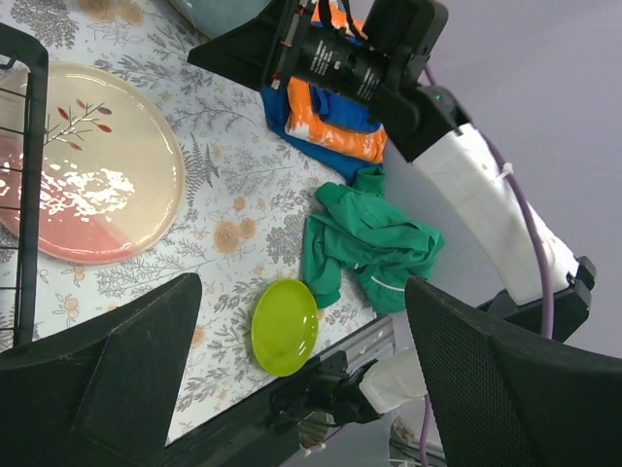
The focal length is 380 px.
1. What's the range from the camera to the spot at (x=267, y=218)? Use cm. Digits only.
60.8
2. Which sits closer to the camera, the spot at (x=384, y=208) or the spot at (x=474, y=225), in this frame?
spot at (x=474, y=225)
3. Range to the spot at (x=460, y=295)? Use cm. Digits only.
76.7
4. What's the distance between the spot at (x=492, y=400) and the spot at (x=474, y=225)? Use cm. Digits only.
32.8
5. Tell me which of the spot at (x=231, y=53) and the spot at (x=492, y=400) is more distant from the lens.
spot at (x=231, y=53)
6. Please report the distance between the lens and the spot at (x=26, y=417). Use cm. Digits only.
5.8
